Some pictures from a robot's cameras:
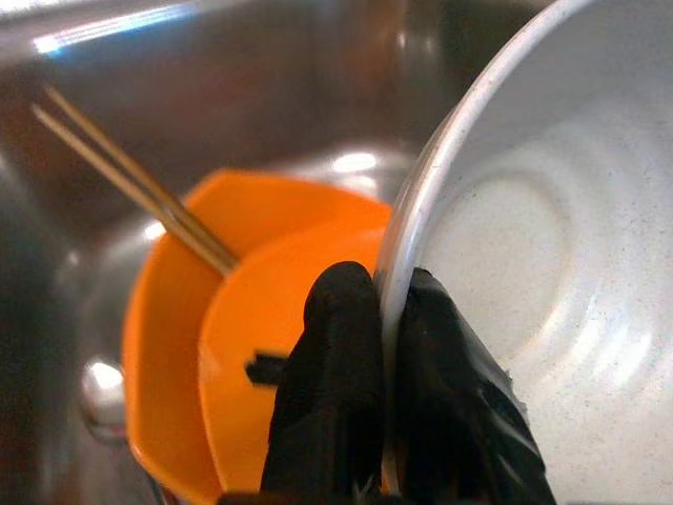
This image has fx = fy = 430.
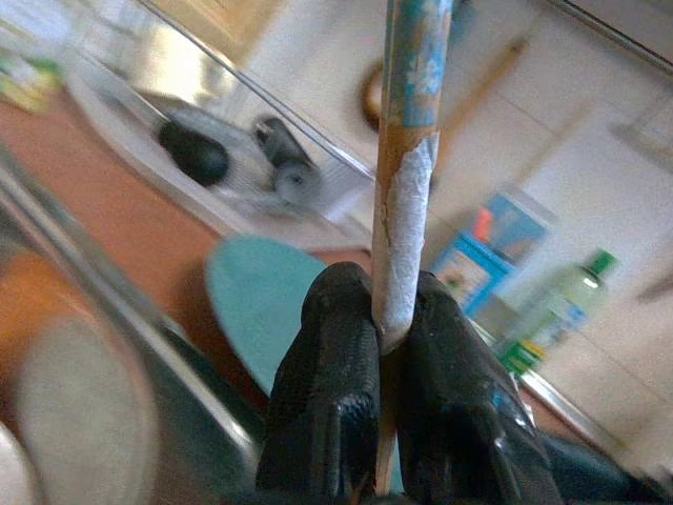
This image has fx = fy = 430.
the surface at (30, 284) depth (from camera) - 22.1cm.
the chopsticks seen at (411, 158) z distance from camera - 6.2cm.
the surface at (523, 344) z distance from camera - 58.6cm.
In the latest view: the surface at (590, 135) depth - 65.6cm.
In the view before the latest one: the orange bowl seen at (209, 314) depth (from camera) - 23.2cm.
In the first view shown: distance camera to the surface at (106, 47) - 26.4cm.
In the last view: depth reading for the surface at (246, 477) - 18.2cm.
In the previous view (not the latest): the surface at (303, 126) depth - 34.1cm.
